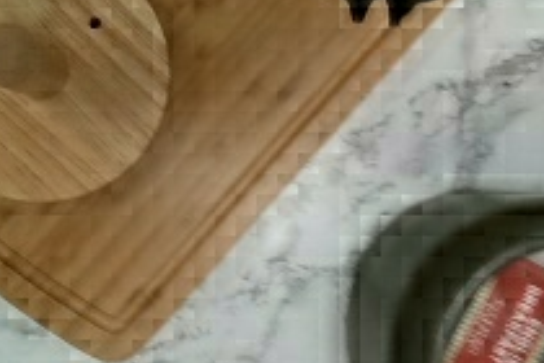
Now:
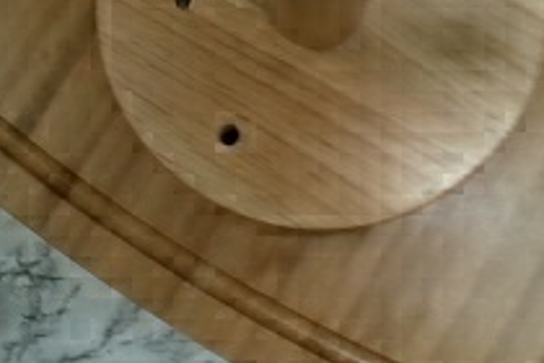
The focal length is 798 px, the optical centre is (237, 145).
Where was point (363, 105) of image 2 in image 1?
[54, 135]
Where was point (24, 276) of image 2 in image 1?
out of view
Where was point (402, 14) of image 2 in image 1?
[86, 88]
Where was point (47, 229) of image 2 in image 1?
out of view
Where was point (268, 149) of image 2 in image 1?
out of view
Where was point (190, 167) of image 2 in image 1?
out of view
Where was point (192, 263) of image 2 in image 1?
out of view
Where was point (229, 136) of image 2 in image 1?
out of view
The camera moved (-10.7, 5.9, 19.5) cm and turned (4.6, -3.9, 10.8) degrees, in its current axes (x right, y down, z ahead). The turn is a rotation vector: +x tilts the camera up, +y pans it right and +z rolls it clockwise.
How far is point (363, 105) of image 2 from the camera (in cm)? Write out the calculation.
Same point in image 1: (54, 135)
Lens distortion: small
Corrected for the turn = (54, 135) rotated by (-4.6, 3.9, -10.8) degrees = (117, 228)
Disparity in x = 117 - 363 = -246 px
Pixels from centre = 117 - 237 = -120 px
Depth = (focal length * move right - pixels from centre * move ahead) / disparity = (798 * (-10.7) - (-120) * 19.5) / (-246) = (-8538.6 - (-2340)) / (-246) = -6198.6 / (-246) = 25.2 cm
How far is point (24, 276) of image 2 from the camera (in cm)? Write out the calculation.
Same point in image 1: out of view, so can't triangulate
Estimated depth ~ 29.4 cm
